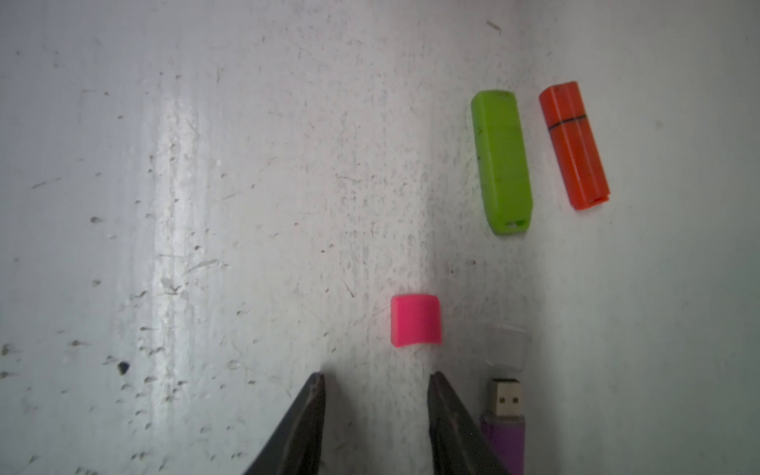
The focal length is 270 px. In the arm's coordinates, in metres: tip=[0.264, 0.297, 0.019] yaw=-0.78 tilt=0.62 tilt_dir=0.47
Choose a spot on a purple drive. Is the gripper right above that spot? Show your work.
Purple drive: pixel (503, 436)
Going straight down, the gripper lands at: (374, 378)
Offset right in the picture ≈ 0.052 m
Offset up in the picture ≈ -0.021 m
Picture right, in the arm's axes = (cos(yaw), sin(yaw)) = (cos(-0.78), sin(-0.78)) = (0.711, -0.703)
Picture up, in the arm's axes = (-sin(yaw), cos(yaw)) = (0.703, 0.711)
Move = offset right × picture right + offset up × picture up = 0.052 × (0.711, -0.703) + (-0.021) × (0.703, 0.711) = (0.022, -0.051) m
Goal = tip + move = (0.264, 0.297) + (0.022, -0.051) = (0.286, 0.246) m
Length of the move = √(0.022² + (-0.051)²) = 0.056 m
Lined up (within 0.02 m)? 0.056 ≥ 0.02, so no
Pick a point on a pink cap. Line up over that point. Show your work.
Pink cap: pixel (415, 320)
Going straight down, the gripper lands at: (374, 378)
Offset right in the picture ≈ 0.014 m
Offset up in the picture ≈ 0.023 m
Picture right, in the arm's axes = (cos(yaw), sin(yaw)) = (cos(-0.78), sin(-0.78)) = (0.711, -0.703)
Picture up, in the arm's axes = (-sin(yaw), cos(yaw)) = (0.703, 0.711)
Move = offset right × picture right + offset up × picture up = 0.014 × (0.711, -0.703) + 0.023 × (0.703, 0.711) = (0.026, 0.007) m
Goal = tip + move = (0.264, 0.297) + (0.026, 0.007) = (0.290, 0.304) m
Length of the move = √(0.026² + 0.007²) = 0.027 m
Lined up already (within 0.02 m)? 0.027 ≥ 0.02, so no
